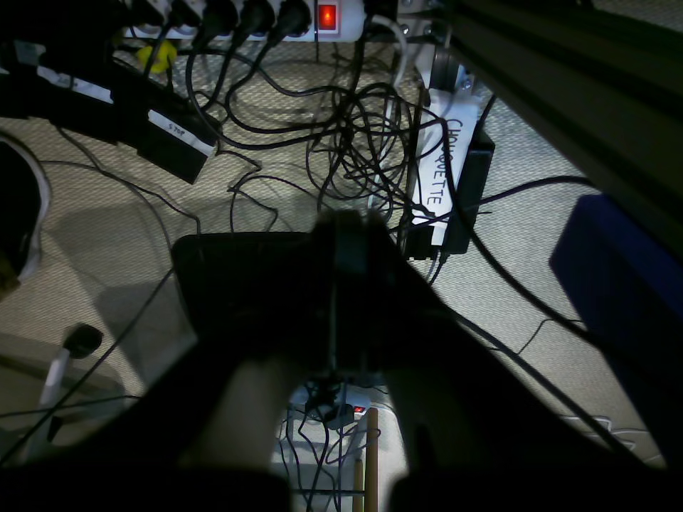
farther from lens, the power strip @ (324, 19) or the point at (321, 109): The point at (321, 109)
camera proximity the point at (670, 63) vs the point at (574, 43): The point at (670, 63)
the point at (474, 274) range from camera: 80.8 cm
